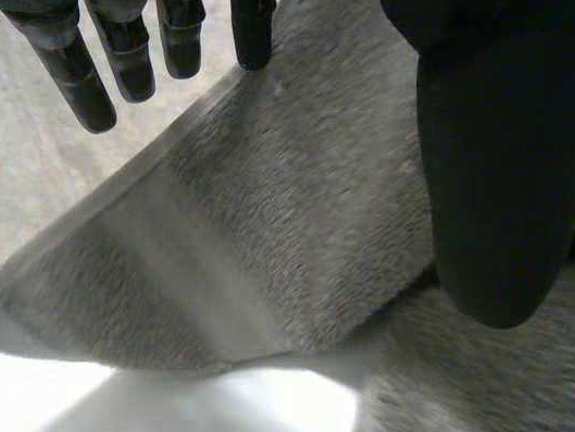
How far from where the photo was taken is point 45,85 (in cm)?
52.2

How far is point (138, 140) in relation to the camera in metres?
0.61

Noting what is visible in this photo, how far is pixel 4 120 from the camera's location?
49.5 cm

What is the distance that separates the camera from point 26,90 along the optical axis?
1.667 feet

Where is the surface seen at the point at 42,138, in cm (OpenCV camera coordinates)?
(-30.8, -9.7, 52.4)

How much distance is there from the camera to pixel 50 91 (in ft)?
1.73

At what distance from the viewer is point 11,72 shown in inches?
19.55

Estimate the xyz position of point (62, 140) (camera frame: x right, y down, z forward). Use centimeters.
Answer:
(-29.1, -9.7, 53.9)

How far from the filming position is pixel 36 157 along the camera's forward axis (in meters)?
0.52

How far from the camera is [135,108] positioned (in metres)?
0.60

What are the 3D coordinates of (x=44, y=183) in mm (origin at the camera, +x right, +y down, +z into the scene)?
(-310, -42, 528)

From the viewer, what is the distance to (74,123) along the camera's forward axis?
0.55m
